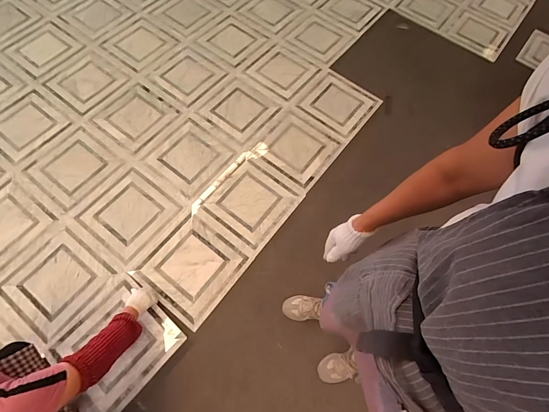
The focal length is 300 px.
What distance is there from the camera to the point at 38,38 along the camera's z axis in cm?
179.3

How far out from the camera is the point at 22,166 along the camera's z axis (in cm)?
148.4

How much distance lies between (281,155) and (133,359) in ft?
3.568

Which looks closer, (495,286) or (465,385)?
(495,286)

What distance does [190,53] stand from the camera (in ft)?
5.635

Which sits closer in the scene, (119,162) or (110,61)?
(119,162)

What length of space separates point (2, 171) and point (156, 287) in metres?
0.999

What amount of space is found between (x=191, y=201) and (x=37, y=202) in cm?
72.7

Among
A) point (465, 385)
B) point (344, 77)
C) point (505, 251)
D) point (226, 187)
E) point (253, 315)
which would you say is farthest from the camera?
point (344, 77)

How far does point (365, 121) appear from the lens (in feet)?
5.277

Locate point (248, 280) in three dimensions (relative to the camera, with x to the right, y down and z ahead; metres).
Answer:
(-0.112, 0.328, 1.301)

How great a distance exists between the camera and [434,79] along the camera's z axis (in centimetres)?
176.6

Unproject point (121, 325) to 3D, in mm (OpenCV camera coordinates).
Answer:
(-517, 405, 1001)

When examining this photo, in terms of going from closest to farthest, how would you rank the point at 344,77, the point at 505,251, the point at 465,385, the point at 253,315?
the point at 505,251, the point at 465,385, the point at 253,315, the point at 344,77

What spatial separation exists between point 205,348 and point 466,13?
2.435m

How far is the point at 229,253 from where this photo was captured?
52.58 inches

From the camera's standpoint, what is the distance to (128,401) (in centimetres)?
107.6

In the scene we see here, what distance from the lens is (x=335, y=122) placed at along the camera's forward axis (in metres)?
1.607

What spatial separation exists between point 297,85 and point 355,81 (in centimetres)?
35.2

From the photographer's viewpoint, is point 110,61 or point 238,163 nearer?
point 238,163

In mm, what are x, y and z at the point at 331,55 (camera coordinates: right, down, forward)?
(335, -881, 1726)

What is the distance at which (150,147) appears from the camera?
1.516 m

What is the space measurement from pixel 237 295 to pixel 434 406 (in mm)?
995
